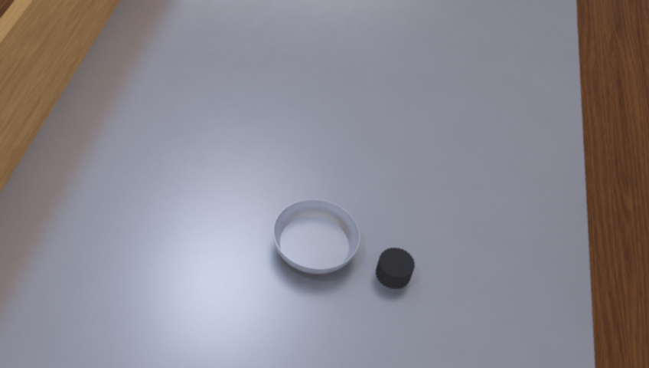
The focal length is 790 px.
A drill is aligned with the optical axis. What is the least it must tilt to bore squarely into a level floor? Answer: 42°
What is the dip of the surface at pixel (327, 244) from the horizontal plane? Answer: 0°
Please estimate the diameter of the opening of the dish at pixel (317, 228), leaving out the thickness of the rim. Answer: 113 mm
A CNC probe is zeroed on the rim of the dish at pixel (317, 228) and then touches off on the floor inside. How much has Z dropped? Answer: 25 mm
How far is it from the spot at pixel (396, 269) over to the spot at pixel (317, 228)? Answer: 126 mm
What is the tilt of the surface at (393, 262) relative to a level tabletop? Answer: 0°
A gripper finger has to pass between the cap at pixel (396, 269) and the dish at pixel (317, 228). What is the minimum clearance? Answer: 30 mm
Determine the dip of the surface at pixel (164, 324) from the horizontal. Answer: 0°
